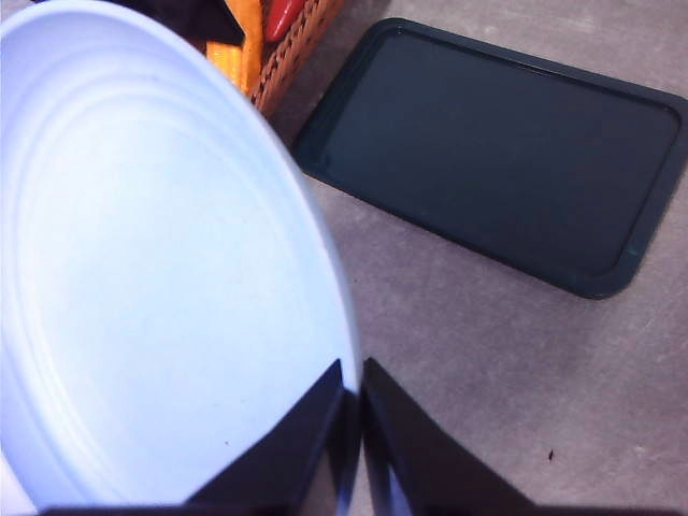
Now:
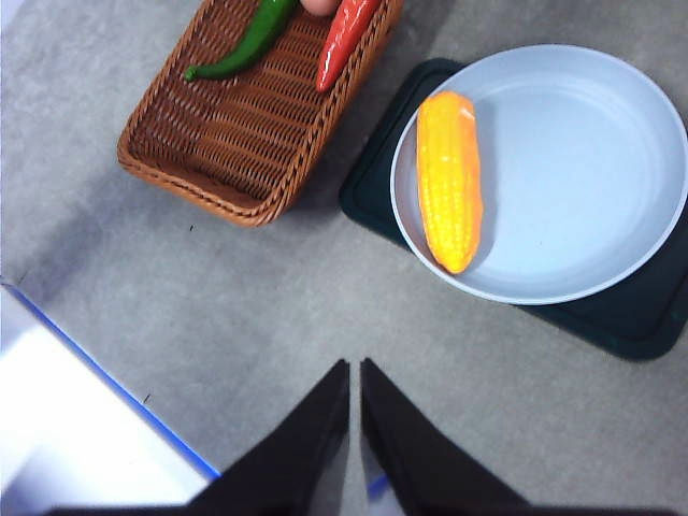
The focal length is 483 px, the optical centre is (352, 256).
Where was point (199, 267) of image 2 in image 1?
hidden
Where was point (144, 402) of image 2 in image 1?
hidden
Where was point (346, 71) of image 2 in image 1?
[302, 15]
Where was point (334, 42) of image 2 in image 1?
out of view
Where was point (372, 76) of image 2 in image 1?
[328, 35]
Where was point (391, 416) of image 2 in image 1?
on the gripper
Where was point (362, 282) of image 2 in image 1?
hidden
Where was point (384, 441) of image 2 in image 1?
on the gripper
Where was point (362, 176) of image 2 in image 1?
[317, 129]
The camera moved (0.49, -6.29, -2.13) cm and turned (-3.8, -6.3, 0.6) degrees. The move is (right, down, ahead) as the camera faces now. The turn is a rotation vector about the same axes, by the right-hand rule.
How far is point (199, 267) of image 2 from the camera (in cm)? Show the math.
Match in image 1: hidden, so can't triangulate
Depth: about 44.7 cm
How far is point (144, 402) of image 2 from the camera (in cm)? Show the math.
Match in image 1: hidden, so can't triangulate
Depth: about 42.2 cm
